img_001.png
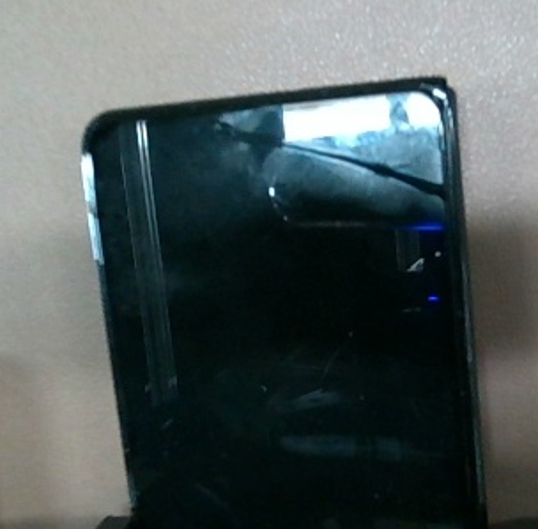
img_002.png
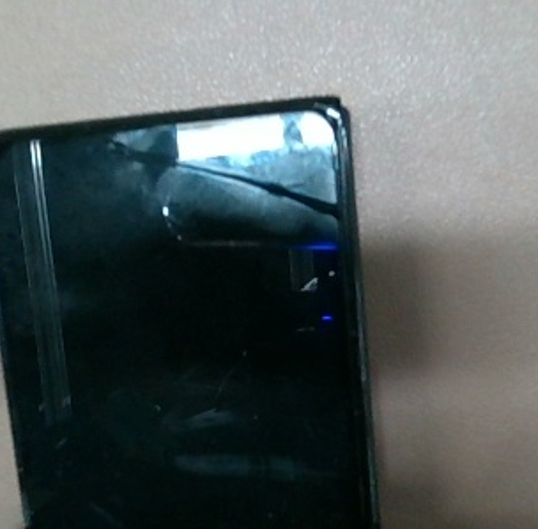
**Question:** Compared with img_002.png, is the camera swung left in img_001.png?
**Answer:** yes

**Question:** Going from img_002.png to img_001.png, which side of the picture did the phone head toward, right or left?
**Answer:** right

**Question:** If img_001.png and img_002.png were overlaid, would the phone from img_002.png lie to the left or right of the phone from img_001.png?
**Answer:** left

